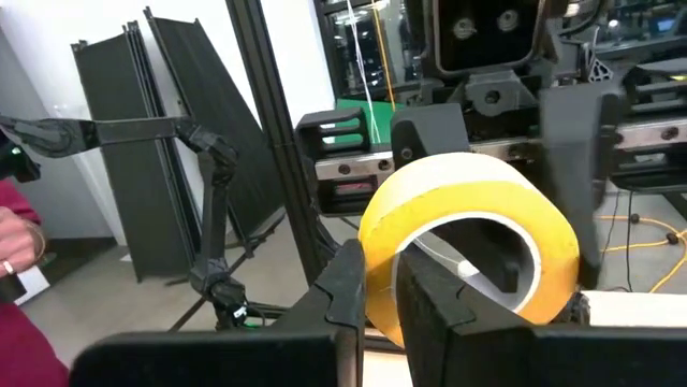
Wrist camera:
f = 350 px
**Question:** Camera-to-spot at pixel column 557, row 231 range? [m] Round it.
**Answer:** 0.1 meters

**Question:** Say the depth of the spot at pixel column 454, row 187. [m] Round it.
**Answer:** 0.1 meters

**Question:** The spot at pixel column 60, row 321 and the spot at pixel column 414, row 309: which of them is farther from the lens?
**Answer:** the spot at pixel column 60, row 321

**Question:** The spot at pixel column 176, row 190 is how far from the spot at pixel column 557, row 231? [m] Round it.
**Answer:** 2.3 meters

